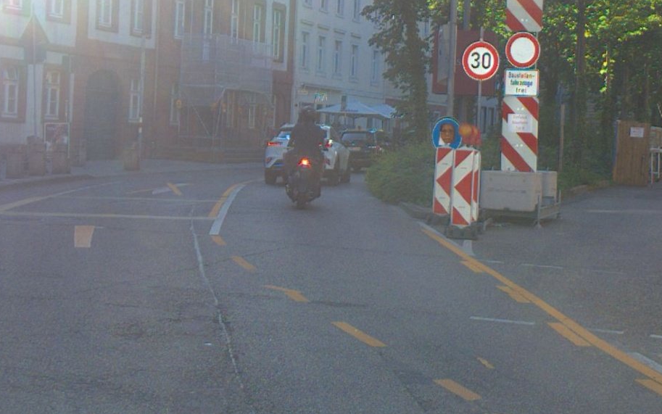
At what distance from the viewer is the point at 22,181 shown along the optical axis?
24.2m

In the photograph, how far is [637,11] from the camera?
137 feet

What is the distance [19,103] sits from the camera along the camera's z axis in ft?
128

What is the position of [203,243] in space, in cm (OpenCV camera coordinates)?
(-144, 39, 1341)

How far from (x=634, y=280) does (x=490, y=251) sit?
2.60 meters

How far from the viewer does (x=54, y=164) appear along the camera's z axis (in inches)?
1152

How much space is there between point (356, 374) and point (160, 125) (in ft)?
135

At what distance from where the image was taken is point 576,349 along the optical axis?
26.4ft

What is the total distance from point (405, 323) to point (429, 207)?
420 inches

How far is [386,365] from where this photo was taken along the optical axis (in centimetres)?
715

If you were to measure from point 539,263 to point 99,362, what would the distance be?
6.86m

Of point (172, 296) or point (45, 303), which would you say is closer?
point (45, 303)

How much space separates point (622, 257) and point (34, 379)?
8935 millimetres

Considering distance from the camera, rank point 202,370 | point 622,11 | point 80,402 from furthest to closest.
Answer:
point 622,11 > point 202,370 > point 80,402

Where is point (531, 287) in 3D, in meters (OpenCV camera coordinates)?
(1.86, 0.71, 10.84)

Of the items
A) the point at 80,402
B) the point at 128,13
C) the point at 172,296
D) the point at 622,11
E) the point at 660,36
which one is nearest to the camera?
the point at 80,402

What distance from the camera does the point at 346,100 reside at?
58.4 meters

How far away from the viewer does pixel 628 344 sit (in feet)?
26.9

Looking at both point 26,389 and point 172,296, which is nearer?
point 26,389

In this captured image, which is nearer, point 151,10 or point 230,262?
point 230,262

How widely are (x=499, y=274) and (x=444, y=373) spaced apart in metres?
4.75

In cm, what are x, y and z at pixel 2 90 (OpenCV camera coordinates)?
(-1047, -357, 3782)

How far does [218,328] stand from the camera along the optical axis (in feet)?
27.4
